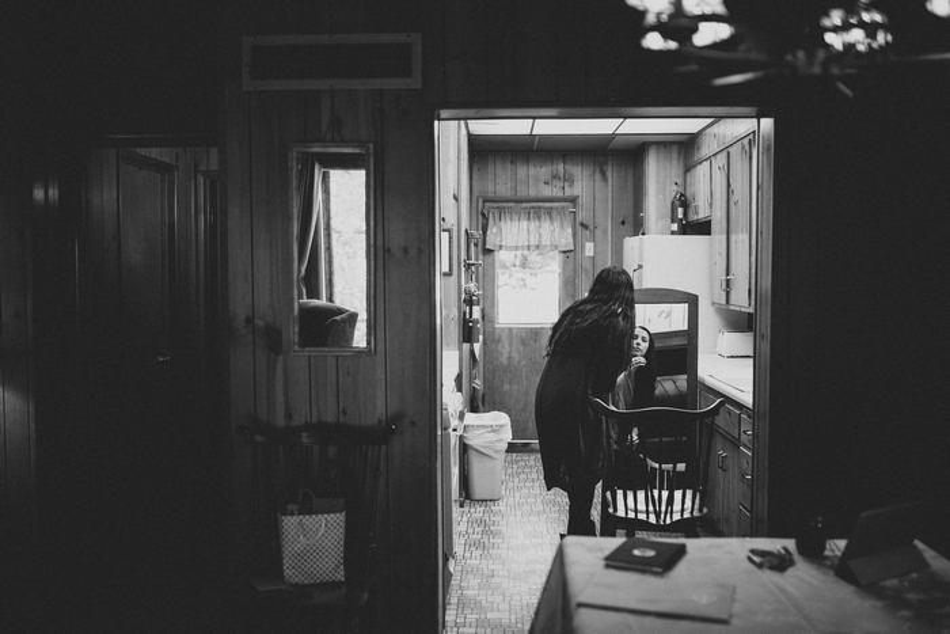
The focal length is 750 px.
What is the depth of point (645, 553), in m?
1.824
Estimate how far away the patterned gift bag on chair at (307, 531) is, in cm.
246.5
